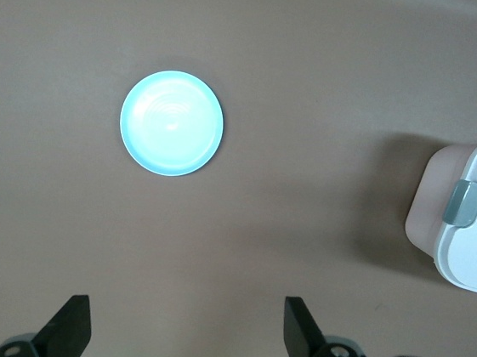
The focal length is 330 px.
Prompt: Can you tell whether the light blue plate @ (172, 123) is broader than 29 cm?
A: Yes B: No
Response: B

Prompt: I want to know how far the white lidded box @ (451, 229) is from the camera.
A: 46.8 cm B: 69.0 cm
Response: A

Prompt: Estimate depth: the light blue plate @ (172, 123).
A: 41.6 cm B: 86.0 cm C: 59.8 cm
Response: C

